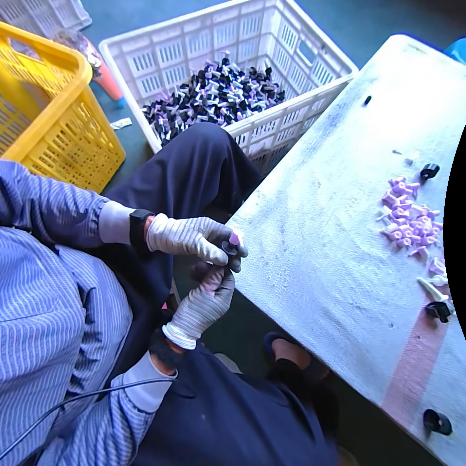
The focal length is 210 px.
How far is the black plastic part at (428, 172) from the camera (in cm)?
51.1
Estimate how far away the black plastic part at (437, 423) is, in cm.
36.1
